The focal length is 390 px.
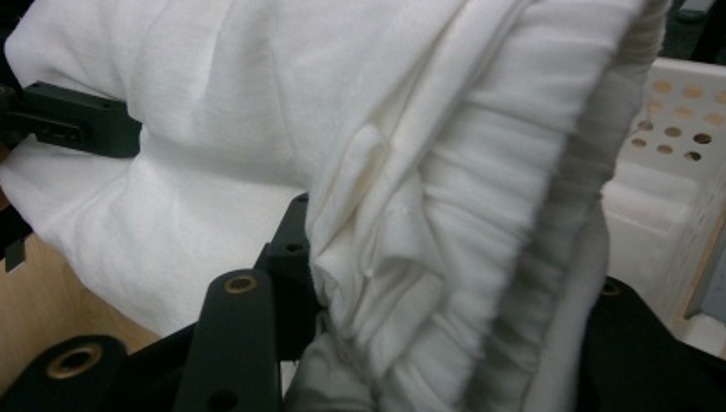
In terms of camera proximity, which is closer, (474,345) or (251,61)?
(474,345)

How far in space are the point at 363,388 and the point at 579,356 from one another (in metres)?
0.036

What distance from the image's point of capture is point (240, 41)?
0.088 m

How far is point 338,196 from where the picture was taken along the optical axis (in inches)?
2.63

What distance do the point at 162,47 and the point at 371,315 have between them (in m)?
0.095

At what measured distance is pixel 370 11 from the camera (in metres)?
0.069

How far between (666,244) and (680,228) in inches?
0.62

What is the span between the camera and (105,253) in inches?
5.41

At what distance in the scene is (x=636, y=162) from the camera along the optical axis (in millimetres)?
277

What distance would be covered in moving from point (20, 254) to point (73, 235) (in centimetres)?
38.1

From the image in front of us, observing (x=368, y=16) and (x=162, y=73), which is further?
(x=162, y=73)

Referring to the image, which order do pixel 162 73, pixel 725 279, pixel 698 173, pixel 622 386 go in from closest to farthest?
pixel 622 386, pixel 162 73, pixel 725 279, pixel 698 173

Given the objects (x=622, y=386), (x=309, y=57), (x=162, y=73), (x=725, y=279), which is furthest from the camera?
(x=725, y=279)

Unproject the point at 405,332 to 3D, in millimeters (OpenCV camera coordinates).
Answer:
(7, 21, 63)

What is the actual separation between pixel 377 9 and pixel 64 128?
0.130 m

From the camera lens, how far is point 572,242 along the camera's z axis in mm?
63

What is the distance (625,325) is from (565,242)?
1.8cm

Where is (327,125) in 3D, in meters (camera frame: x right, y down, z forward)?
(-0.007, -0.017, 0.080)

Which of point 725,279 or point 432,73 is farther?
point 725,279

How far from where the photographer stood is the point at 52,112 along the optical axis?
137 millimetres

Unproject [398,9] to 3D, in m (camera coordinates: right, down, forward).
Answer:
(0.006, -0.033, 0.064)

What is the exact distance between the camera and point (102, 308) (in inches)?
13.56

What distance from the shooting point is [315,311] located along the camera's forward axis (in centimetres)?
7.9
